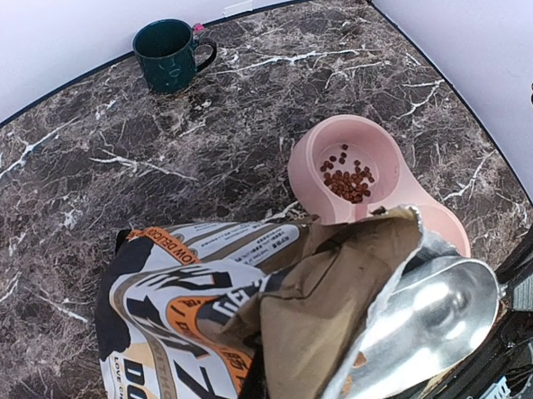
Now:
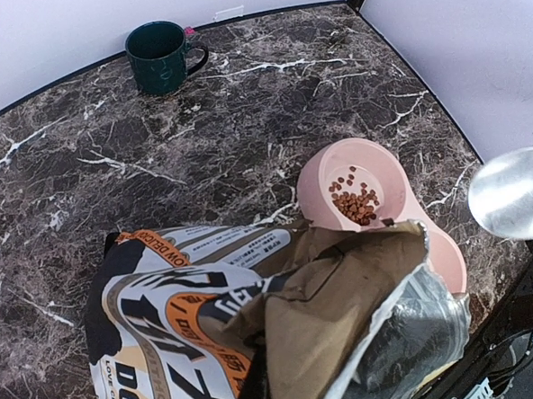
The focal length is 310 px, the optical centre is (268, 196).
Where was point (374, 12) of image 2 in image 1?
[387, 0]
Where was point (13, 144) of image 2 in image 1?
[28, 146]
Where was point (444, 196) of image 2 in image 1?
[461, 188]
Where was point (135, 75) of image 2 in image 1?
[145, 74]
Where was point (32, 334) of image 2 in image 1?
[48, 330]
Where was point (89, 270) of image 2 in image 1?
[103, 267]
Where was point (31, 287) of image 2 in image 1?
[47, 284]
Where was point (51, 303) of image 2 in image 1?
[66, 300]
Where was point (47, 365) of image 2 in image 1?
[62, 360]
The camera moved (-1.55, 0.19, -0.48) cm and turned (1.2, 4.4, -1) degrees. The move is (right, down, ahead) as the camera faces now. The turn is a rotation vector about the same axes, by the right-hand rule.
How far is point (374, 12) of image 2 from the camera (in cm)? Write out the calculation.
In image 1: (387, 0)
Lens distortion: too large to triangulate
Depth ≈ 65.0 cm
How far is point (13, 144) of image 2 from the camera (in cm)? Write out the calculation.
In image 1: (28, 146)
Lens distortion: too large to triangulate
Depth ≈ 37.4 cm
